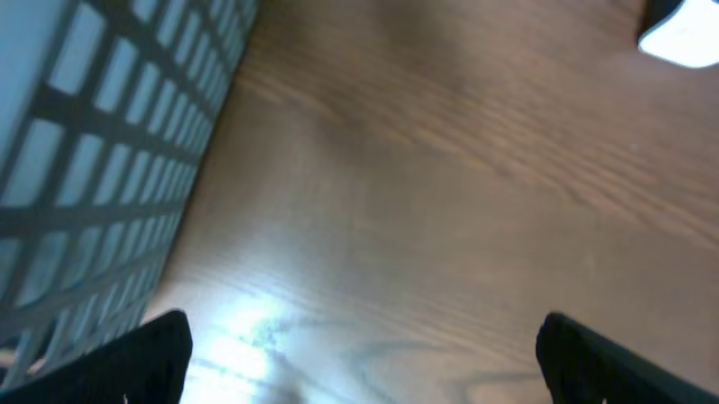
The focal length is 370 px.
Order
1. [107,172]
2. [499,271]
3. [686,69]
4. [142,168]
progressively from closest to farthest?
[107,172], [142,168], [499,271], [686,69]

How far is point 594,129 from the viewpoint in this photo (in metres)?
0.390

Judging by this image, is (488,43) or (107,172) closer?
(107,172)

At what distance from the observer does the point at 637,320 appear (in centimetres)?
39.4

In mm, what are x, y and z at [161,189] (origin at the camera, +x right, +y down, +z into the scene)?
(-121, -9, 218)

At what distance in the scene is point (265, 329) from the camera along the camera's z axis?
0.344m

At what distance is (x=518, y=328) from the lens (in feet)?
1.235

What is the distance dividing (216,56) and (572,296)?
401 millimetres

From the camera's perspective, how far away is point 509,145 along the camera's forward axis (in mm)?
377

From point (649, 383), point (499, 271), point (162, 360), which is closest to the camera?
point (649, 383)

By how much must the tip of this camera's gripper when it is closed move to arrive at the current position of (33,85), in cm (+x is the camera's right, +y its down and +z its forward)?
(-8.6, -6.5, 0.0)

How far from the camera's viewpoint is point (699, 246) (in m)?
0.405

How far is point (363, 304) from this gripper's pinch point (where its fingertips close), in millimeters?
269

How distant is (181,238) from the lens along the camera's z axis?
1.098 feet

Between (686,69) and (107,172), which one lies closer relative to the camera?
(107,172)

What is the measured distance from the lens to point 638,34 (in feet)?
1.303

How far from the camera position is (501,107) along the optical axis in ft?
1.235

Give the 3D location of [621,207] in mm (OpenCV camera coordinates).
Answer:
(283, 4, 393)

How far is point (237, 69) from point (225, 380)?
0.964 ft

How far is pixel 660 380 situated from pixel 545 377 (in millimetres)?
35

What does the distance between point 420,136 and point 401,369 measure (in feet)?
0.765

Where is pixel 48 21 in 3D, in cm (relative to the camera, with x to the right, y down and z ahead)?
(-8.2, -4.7, 9.4)

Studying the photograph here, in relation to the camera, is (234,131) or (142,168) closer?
(142,168)

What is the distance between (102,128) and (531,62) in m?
0.389

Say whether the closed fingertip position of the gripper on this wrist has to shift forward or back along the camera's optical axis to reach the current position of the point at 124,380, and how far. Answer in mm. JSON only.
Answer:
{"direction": "back", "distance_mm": 24}

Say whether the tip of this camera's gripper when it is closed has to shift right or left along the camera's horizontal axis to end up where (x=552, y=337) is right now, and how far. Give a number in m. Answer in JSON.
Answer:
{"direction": "right", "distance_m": 0.047}

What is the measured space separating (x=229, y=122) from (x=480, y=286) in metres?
0.295
